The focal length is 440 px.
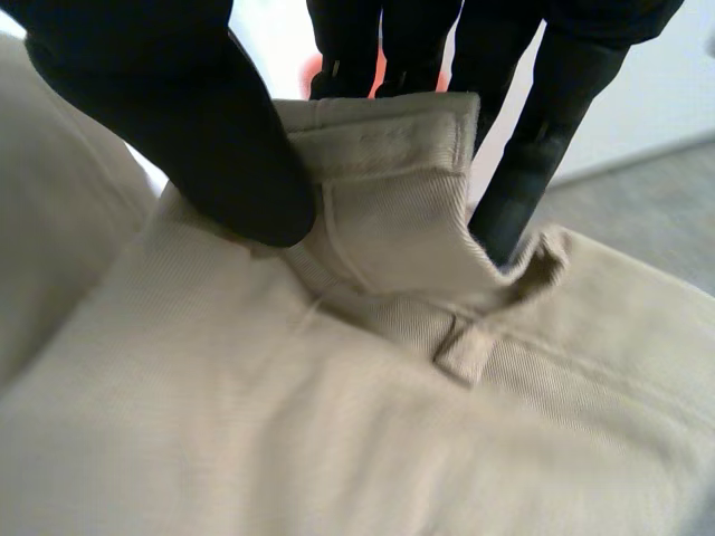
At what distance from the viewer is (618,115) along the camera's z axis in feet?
2.504

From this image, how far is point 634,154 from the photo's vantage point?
79.2cm

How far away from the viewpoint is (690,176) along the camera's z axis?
2.352 feet

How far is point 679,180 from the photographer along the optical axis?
0.723 m

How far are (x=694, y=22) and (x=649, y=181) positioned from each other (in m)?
0.238

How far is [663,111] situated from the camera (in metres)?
0.742

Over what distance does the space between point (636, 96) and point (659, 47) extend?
0.080m

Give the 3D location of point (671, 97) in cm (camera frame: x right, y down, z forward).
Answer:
(52.9, -27.8, 72.5)

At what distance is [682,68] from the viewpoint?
0.691 meters

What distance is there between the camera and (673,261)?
0.651 metres

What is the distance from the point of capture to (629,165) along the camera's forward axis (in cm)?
78.6

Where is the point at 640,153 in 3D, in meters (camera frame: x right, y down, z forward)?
(0.519, -0.201, 0.788)

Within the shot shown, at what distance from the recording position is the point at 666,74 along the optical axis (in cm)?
70.0

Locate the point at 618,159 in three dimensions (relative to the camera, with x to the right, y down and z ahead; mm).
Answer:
(486, -194, 802)
